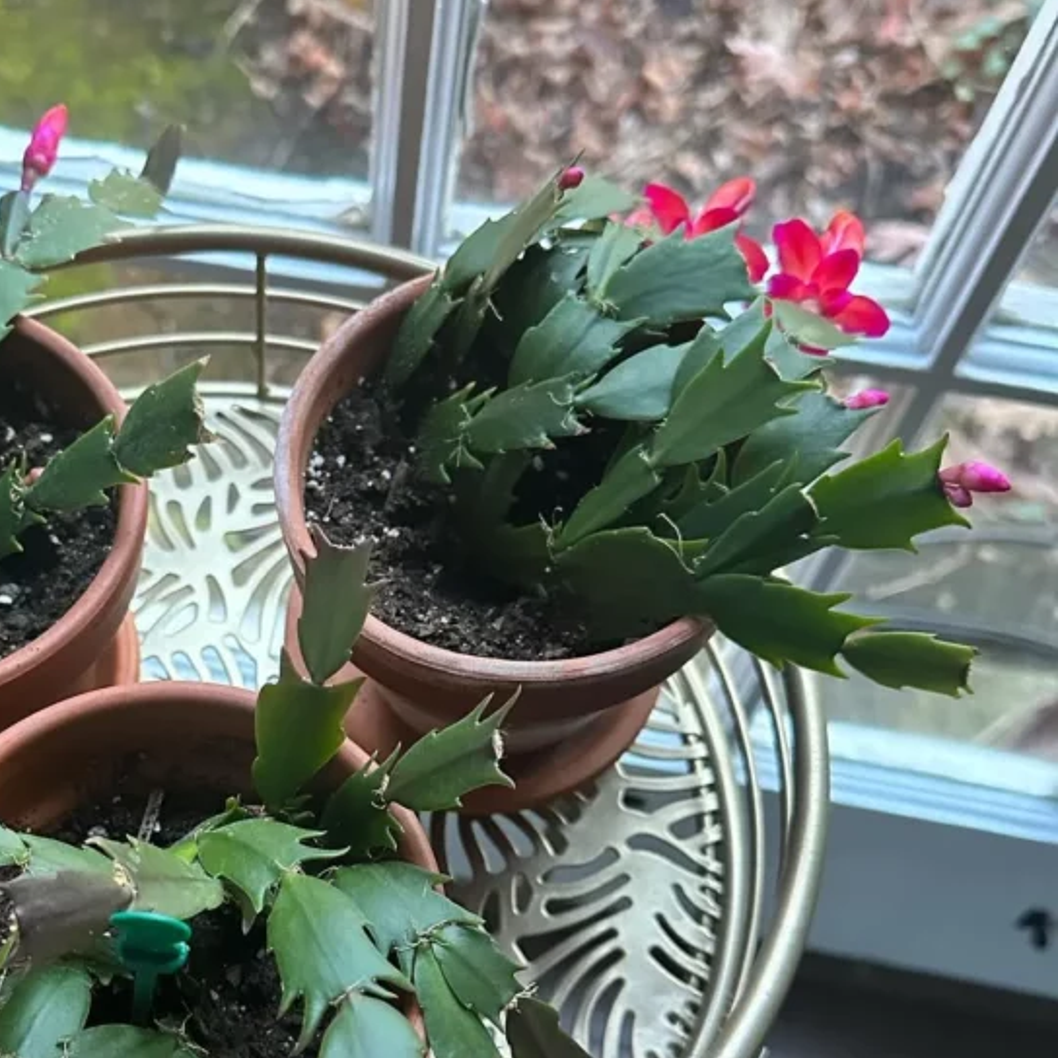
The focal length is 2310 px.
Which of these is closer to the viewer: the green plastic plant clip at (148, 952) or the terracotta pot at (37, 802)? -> the green plastic plant clip
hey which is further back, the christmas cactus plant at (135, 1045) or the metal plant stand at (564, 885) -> the metal plant stand
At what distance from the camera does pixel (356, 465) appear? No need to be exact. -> 69 centimeters
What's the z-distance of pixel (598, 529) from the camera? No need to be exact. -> 64 centimeters
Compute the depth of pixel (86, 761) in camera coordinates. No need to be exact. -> 67 centimeters
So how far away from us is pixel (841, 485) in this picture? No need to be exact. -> 61 centimeters
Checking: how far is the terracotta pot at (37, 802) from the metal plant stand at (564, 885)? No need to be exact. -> 18 centimeters
